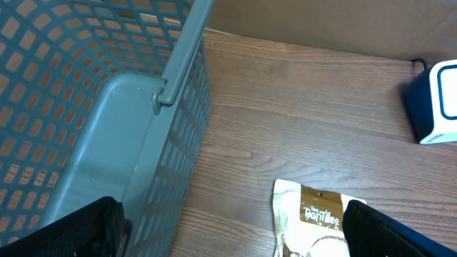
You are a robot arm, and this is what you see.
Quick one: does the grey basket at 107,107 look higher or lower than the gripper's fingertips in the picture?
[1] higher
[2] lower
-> 1
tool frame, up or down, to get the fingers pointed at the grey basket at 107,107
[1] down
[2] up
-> 1
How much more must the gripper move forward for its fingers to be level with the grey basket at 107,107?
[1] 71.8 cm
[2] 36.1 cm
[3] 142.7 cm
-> 2
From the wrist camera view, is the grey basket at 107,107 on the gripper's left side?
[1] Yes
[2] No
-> 1
